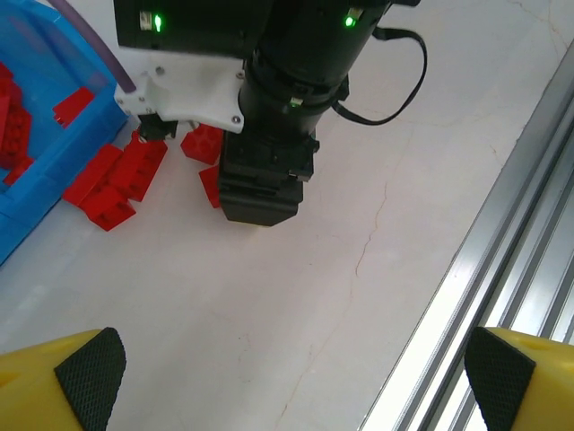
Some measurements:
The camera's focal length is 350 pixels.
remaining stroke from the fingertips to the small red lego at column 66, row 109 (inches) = 11
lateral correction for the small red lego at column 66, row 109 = left
